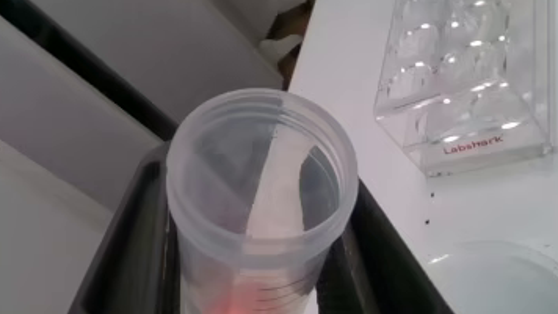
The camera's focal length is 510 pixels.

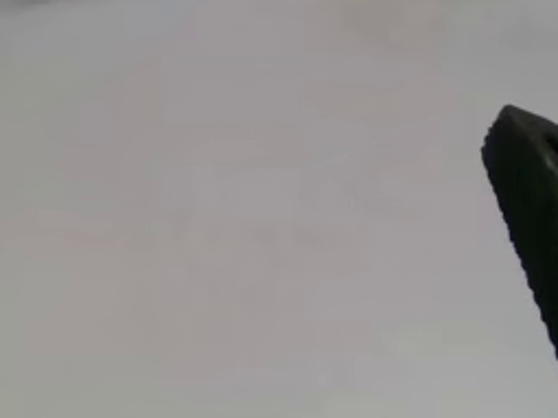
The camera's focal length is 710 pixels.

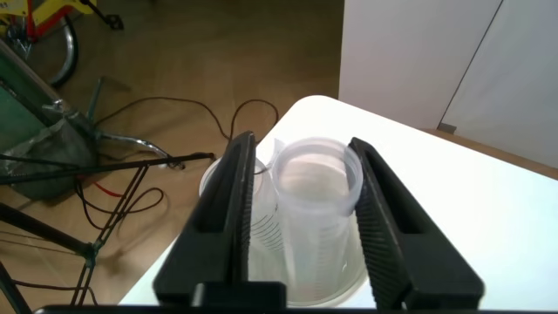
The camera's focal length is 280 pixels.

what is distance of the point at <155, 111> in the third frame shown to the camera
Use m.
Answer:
1.466 meters.
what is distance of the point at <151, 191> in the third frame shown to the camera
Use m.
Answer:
1.160 meters.
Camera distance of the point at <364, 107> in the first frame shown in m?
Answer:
0.468 meters.
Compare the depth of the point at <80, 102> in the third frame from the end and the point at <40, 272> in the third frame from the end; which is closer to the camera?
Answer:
The point at <40, 272> in the third frame from the end.
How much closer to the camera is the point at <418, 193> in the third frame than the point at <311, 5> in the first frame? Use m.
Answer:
1.946 meters.
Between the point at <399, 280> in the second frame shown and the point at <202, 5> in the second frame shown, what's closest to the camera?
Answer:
The point at <399, 280> in the second frame shown.
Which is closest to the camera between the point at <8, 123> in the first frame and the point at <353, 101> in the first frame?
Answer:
The point at <353, 101> in the first frame.
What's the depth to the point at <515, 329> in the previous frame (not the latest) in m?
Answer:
0.278 meters.
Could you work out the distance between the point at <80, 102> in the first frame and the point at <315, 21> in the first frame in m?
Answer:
0.588 meters.
